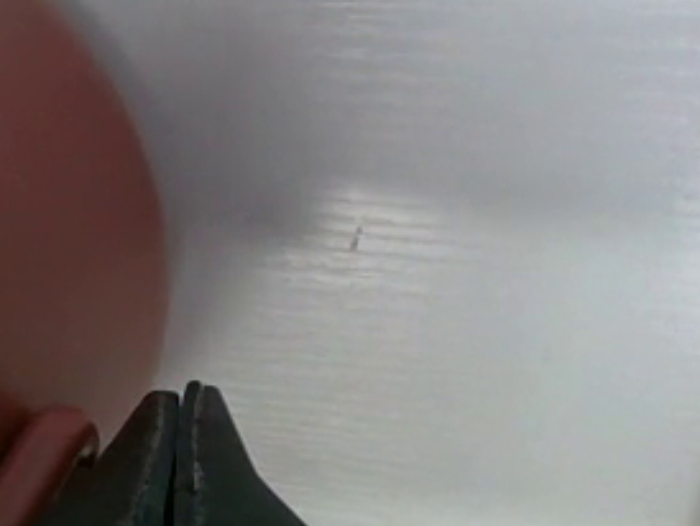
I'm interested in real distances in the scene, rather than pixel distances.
Work out how far the point at (54, 425) is from the point at (568, 504).
Answer: around 12.2 cm
please estimate depth for the point at (54, 425)
Answer: around 12.5 cm
Along the viewing direction, how far away is the point at (537, 338)?
Answer: around 19.8 cm
i need the depth for the point at (6, 116)
Answer: around 14.0 cm
i need the depth for the point at (473, 123)
Answer: around 18.3 cm
Would you say the point at (491, 19) is behind the point at (568, 504), depth-wise, from the camera's view? Return a boolean.
Answer: false
Estimate how far the point at (537, 338) lies from the point at (6, 116) in the physical scene.
Answer: around 10.8 cm
